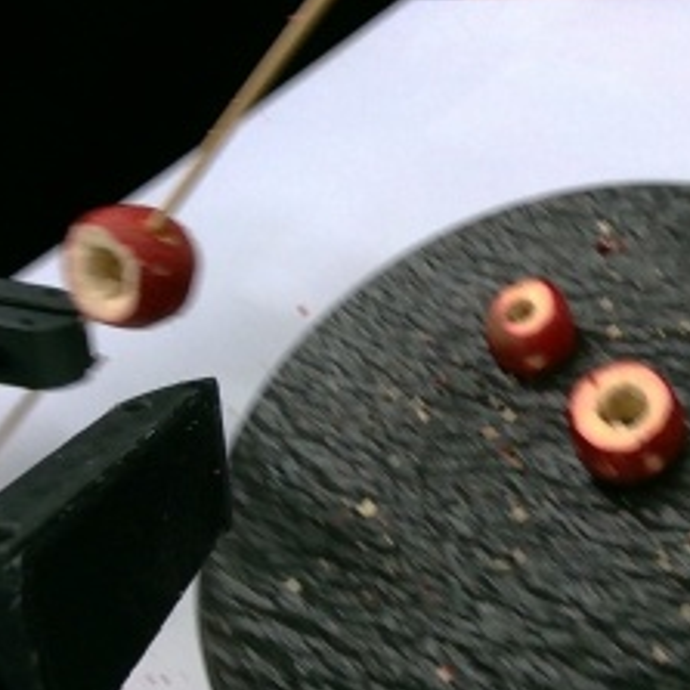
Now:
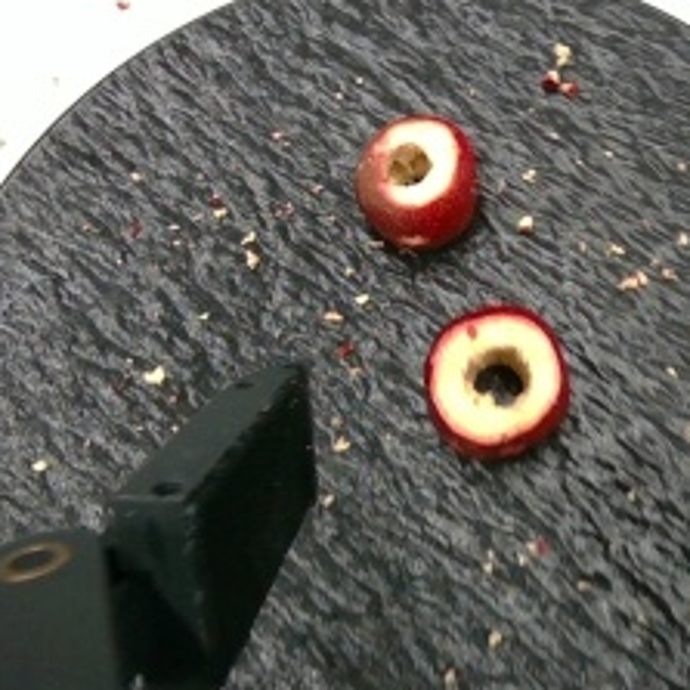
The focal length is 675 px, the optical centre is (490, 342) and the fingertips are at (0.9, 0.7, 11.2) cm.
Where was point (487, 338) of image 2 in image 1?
[605, 382]
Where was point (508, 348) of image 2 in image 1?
[623, 383]
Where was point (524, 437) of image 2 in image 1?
[658, 441]
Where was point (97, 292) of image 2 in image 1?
[320, 461]
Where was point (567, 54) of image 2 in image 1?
[608, 227]
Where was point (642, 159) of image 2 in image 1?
[684, 268]
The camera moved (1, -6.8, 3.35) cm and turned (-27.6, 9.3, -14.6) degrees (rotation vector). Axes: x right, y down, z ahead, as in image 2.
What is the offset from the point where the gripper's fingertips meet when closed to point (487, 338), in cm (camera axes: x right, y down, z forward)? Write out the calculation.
Same point in image 1: (605, 382)
Lens distortion: small
Corrected for the turn = (605, 382) rotated by (27.6, -9.3, 14.6) degrees = (528, 60)
Shift in y = 60 - 338 = -278 px
Pixels from centre = 60 - 342 = -282 px
Depth = (focal length * move down - pixels from centre * move ahead) / shift = (675 * (-6.8) - (-282) * 3.35) / (-278) = (-4590 - (-944.7)) / (-278) = -3645.3 / (-278) = 13.1 cm
Right of the camera = (x - centre x) * depth / focal length = (487 - 490) * 13.1 / 675 = -0.1 cm
Down from the camera = (y - centre y) * depth / focal length = (338 - 342) * 13.1 / 675 = -0.1 cm
From the fingertips = (right, down, depth) - fingertips = (-0.1, -0.1, 13.1) - (0.9, 0.7, 11.2) = (-1.0, -0.8, 1.9) cm
Would the fingertips close on that exact spot? no
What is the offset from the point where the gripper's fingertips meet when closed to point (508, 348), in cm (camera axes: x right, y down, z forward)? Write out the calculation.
Same point in image 1: (623, 383)
Lens distortion: small
Corrected for the turn = (623, 383) rotated by (27.6, -9.3, 14.6) degrees = (545, 67)
Shift in y = 67 - 348 = -281 px
Pixels from centre = 67 - 342 = -275 px
Depth = (focal length * move down - pixels from centre * move ahead) / shift = (675 * (-6.8) - (-275) * 3.35) / (-281) = (-4590 - (-921.25)) / (-281) = -3668.75 / (-281) = 13.1 cm
Right of the camera = (x - centre x) * depth / focal length = (508 - 490) * 13.1 / 675 = 0.3 cm
Down from the camera = (y - centre y) * depth / focal length = (348 - 342) * 13.1 / 675 = 0.1 cm
From the fingertips = (right, down, depth) - fingertips = (0.3, 0.1, 13.1) - (0.9, 0.7, 11.2) = (-0.6, -0.6, 1.9) cm
Would the fingertips close on that exact spot? no
